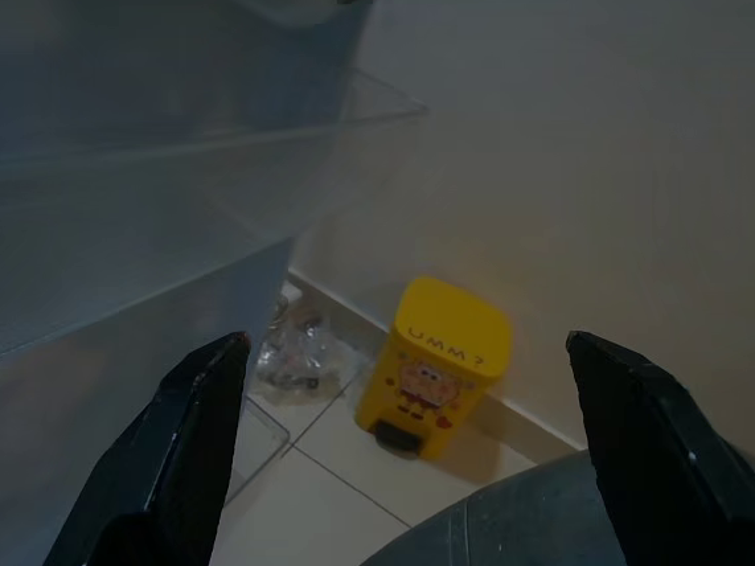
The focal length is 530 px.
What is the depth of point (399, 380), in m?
0.996
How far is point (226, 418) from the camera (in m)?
0.096
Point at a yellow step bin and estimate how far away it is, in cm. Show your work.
Position in the image: (433, 366)
Opposite edges: (382, 350), (487, 393)
Apparent size = sqrt((487 - 382)**2 + (393 - 350)**2) = 113 px
Physical size ~ 20.5 cm
Depth = focal length * physical size / apparent size = 530 * 20.5 / 113 = 96.2 cm
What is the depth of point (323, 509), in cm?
91.2
